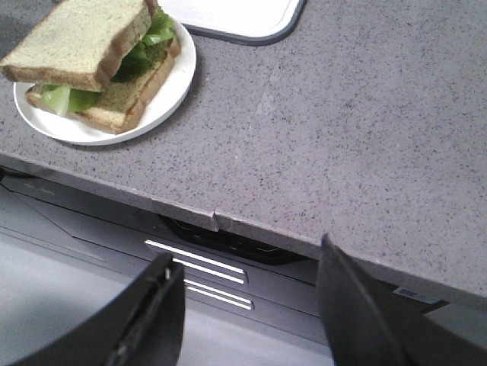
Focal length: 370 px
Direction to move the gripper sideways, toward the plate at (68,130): left.
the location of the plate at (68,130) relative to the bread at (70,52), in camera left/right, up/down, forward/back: 1.8 cm to the left, 6.2 cm down and 3.5 cm forward
